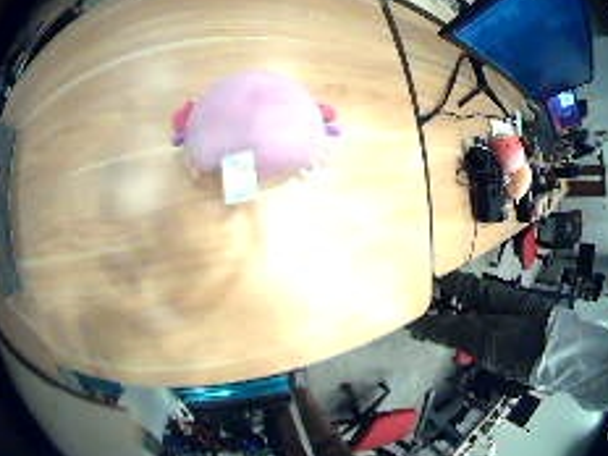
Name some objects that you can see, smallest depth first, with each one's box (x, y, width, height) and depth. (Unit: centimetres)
- pink plush toy: [173, 71, 168, 110]; 14.4 cm
- black bag: [464, 142, 42, 81]; 39.2 cm

